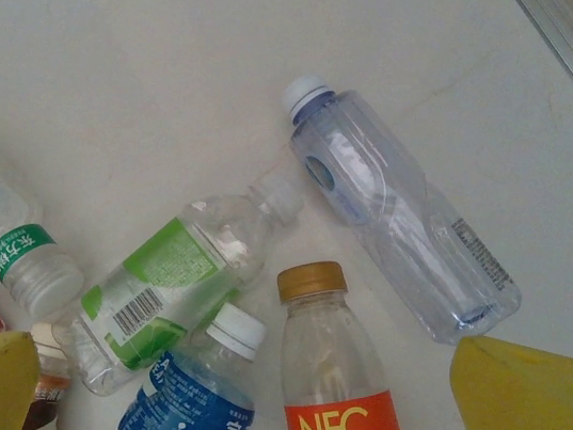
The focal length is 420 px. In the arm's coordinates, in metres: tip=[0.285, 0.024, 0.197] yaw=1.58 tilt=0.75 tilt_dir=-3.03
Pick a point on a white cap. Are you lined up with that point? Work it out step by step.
White cap: pixel (236, 330)
Spot straight below the gripper: (265, 336)
Error right in the image: about -0.015 m
Error up in the image: about 0.003 m
Image right, in the arm's axes = (cos(yaw), sin(yaw)) = (cos(1.58), sin(1.58)) = (-0.009, 1.000)
Image up, in the arm's axes = (-sin(yaw), cos(yaw)) = (-1.000, -0.009)
Move = error right * image right + error up * image up = -0.015 * (-0.009, 1.000) + 0.003 * (-1.000, -0.009) = (-0.003, -0.015) m
Target = tip + move = (0.285, 0.024) + (-0.003, -0.015) = (0.282, 0.009) m
Distance to move = sqrt((-0.003)^2 + (-0.015)^2) = 0.015 m
Lined up (within 0.02 m)? 0.015 < 0.02, so yes
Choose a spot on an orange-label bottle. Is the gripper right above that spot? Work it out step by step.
Orange-label bottle: pixel (357, 429)
Spot straight below the gripper: (265, 336)
Error right in the image: about 0.045 m
Error up in the image: about -0.042 m
Image right, in the arm's axes = (cos(yaw), sin(yaw)) = (cos(1.58), sin(1.58)) = (-0.009, 1.000)
Image up, in the arm's axes = (-sin(yaw), cos(yaw)) = (-1.000, -0.009)
Move = error right * image right + error up * image up = 0.045 * (-0.009, 1.000) + (-0.042) * (-1.000, -0.009) = (0.042, 0.045) m
Target = tip + move = (0.285, 0.024) + (0.042, 0.045) = (0.327, 0.069) m
Distance to move = sqrt(0.042^2 + 0.045^2) = 0.062 m
Lined up (within 0.02 m)? 0.062 >= 0.02, so no
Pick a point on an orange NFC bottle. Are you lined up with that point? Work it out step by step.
Orange NFC bottle: pixel (340, 415)
Spot straight below the gripper: (265, 336)
Error right in the image: about 0.038 m
Error up in the image: about -0.036 m
Image right, in the arm's axes = (cos(yaw), sin(yaw)) = (cos(1.58), sin(1.58)) = (-0.009, 1.000)
Image up, in the arm's axes = (-sin(yaw), cos(yaw)) = (-1.000, -0.009)
Move = error right * image right + error up * image up = 0.038 * (-0.009, 1.000) + (-0.036) * (-1.000, -0.009) = (0.036, 0.038) m
Target = tip + move = (0.285, 0.024) + (0.036, 0.038) = (0.321, 0.062) m
Distance to move = sqrt(0.036^2 + 0.038^2) = 0.052 m
Lined up (within 0.02 m)? 0.052 >= 0.02, so no
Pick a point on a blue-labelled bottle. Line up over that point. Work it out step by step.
Blue-labelled bottle: pixel (457, 289)
Spot straight below the gripper: (265, 336)
Error right in the image: about 0.102 m
Error up in the image: about 0.024 m
Image right, in the arm's axes = (cos(yaw), sin(yaw)) = (cos(1.58), sin(1.58)) = (-0.009, 1.000)
Image up, in the arm's axes = (-sin(yaw), cos(yaw)) = (-1.000, -0.009)
Move = error right * image right + error up * image up = 0.102 * (-0.009, 1.000) + 0.024 * (-1.000, -0.009) = (-0.025, 0.102) m
Target = tip + move = (0.285, 0.024) + (-0.025, 0.102) = (0.260, 0.126) m
Distance to move = sqrt((-0.025)^2 + 0.102^2) = 0.105 m
Already lined up (within 0.02 m)? 0.105 >= 0.02, so no
